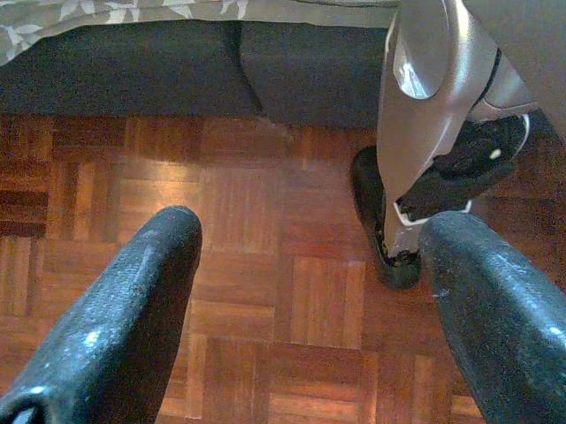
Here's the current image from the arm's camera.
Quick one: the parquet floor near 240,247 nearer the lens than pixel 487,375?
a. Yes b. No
b.
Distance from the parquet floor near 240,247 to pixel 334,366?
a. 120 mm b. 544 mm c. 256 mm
c.
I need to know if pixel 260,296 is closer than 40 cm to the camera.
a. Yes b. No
b.
